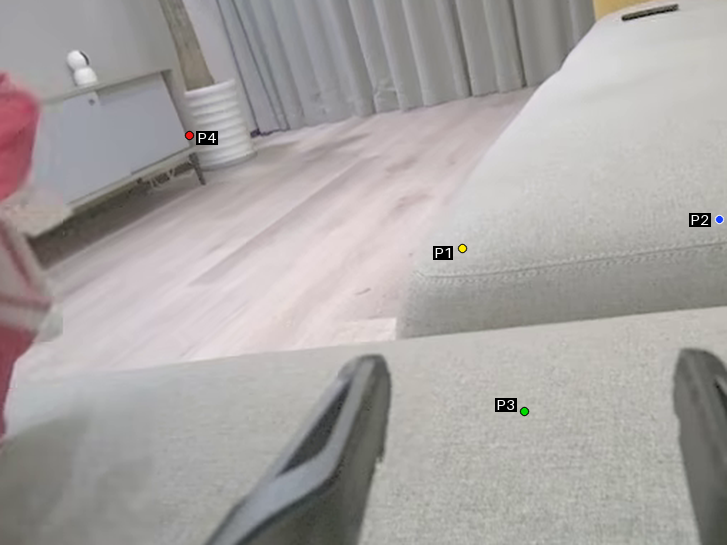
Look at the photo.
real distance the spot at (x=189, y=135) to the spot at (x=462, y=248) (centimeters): 284.9
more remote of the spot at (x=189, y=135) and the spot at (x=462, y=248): spot at (x=189, y=135)
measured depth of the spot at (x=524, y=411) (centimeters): 30.0
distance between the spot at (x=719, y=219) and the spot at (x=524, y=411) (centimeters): 33.2
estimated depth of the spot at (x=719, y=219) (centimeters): 52.9
